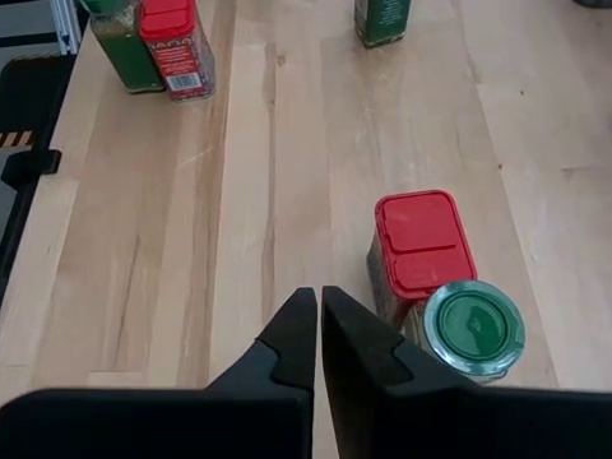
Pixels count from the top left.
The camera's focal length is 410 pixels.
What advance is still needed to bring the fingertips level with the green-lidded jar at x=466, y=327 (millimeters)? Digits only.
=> 66
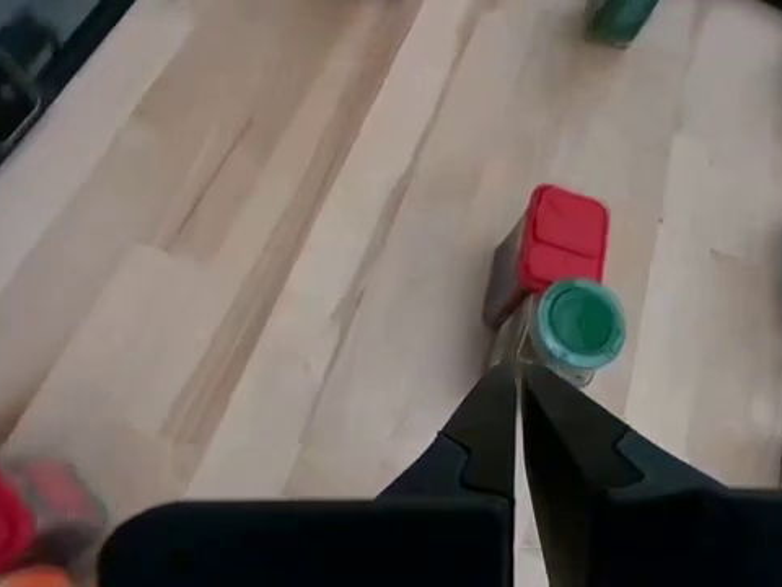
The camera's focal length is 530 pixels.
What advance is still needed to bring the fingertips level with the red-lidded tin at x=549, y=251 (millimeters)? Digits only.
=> 178
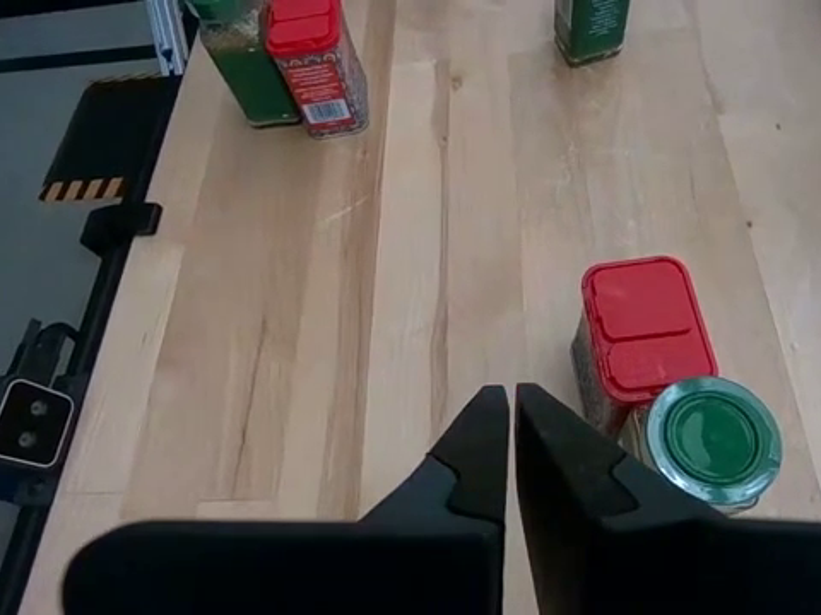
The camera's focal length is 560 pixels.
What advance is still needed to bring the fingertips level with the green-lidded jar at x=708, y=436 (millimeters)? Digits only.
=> 67
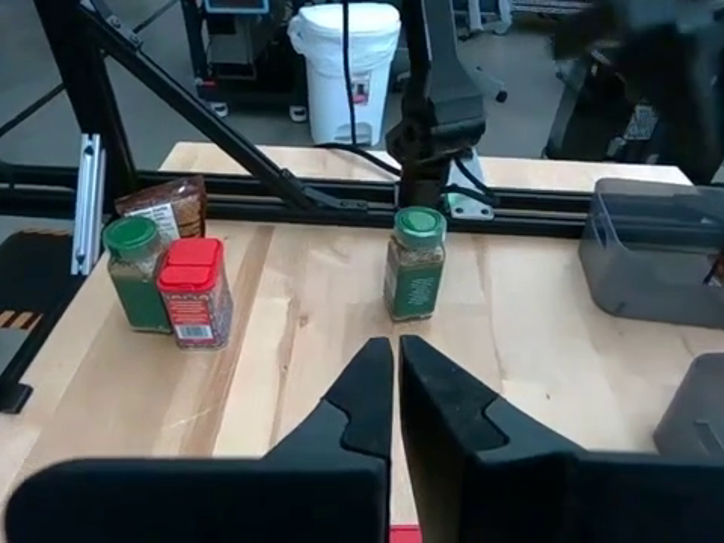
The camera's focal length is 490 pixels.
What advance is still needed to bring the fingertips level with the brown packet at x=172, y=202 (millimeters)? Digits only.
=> 336
